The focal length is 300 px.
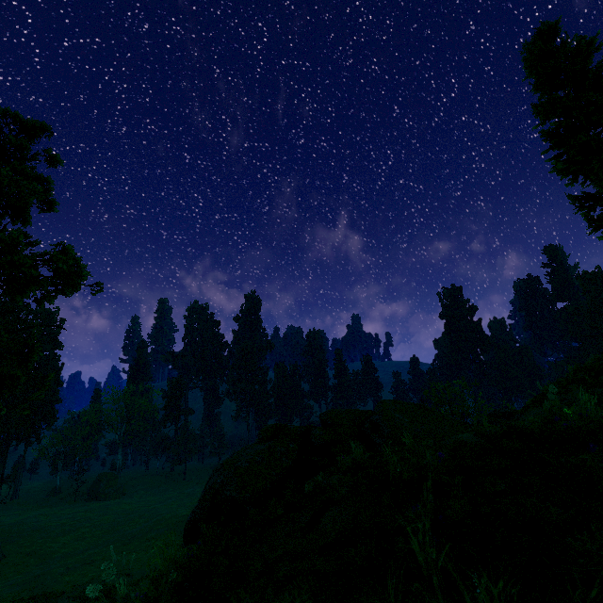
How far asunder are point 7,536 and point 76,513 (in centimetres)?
1199

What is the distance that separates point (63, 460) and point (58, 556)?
43.9m

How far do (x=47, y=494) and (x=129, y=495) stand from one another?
17.8m

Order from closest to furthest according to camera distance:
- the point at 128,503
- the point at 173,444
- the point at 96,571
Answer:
the point at 96,571
the point at 128,503
the point at 173,444

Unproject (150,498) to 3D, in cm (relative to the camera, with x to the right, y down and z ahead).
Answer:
(-3168, 4135, 6316)

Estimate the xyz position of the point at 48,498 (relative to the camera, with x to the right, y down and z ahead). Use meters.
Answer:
(-53.91, 42.06, 64.25)

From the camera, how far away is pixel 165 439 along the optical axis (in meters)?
79.2

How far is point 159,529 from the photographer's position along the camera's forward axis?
38094 millimetres

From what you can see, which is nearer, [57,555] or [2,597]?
[2,597]

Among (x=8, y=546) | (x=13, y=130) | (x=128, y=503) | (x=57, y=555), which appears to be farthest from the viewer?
(x=128, y=503)

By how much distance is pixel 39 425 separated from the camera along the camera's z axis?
70.6 metres

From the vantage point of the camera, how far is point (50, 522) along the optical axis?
47.6 m

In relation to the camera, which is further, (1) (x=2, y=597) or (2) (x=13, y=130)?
(1) (x=2, y=597)

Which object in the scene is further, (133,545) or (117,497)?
(117,497)

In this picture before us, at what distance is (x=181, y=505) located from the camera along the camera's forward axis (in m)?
55.9

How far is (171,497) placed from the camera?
206 feet

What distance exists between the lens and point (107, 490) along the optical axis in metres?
64.6

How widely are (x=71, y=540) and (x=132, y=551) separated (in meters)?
13.2

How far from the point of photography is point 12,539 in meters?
40.4

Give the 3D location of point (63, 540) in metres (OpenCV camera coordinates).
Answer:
(-31.04, 31.17, 39.34)

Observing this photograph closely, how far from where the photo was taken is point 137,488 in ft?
228

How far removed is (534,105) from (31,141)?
31088 mm

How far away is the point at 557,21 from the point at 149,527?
196 ft
